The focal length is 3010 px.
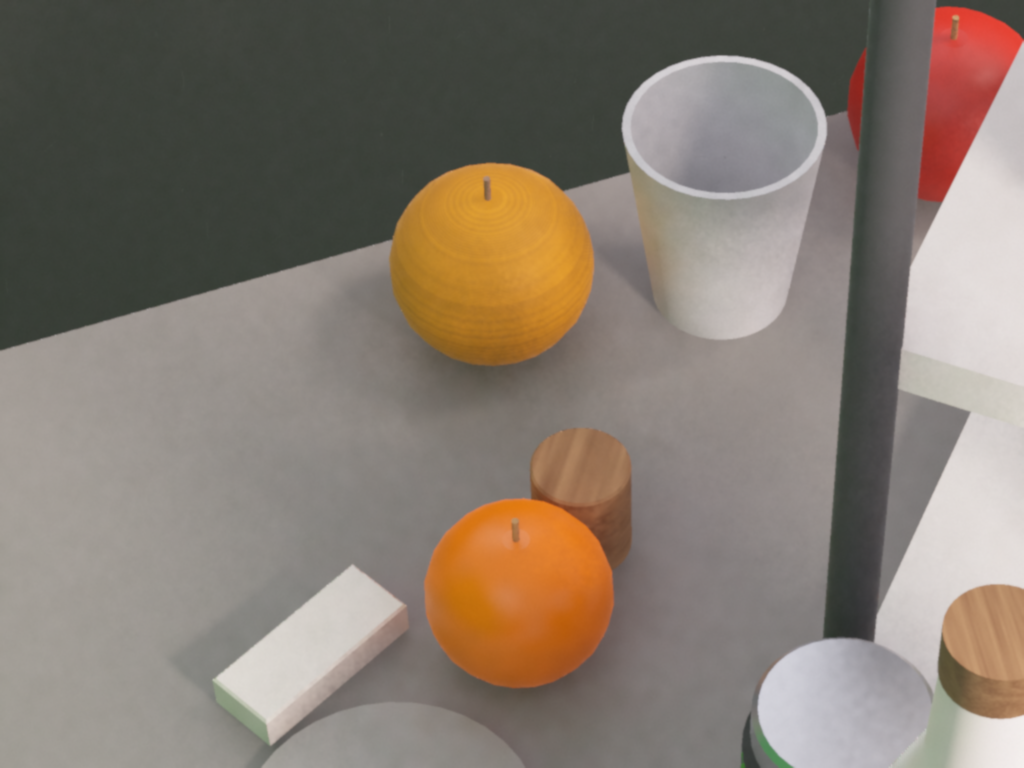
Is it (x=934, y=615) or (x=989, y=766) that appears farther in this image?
(x=934, y=615)

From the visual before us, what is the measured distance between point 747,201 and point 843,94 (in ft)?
1.824

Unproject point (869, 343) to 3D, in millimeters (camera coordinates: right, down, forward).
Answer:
(102, -12, 863)

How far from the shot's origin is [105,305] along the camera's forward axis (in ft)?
4.997

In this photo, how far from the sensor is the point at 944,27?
113.7 cm

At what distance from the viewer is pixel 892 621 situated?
1022 mm

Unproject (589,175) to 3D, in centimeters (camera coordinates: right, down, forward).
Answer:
(4.1, -10.9, 157.8)

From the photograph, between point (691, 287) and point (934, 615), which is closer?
point (934, 615)

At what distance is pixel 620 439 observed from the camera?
1101mm

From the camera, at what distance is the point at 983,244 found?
897 millimetres

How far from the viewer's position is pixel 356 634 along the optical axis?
103.0 centimetres

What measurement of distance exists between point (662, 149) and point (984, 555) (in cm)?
19.9

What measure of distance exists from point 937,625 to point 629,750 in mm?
113

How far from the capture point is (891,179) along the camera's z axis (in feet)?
2.663

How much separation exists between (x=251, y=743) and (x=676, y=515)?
0.574ft

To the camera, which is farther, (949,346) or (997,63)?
(997,63)

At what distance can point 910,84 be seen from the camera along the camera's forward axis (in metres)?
0.785
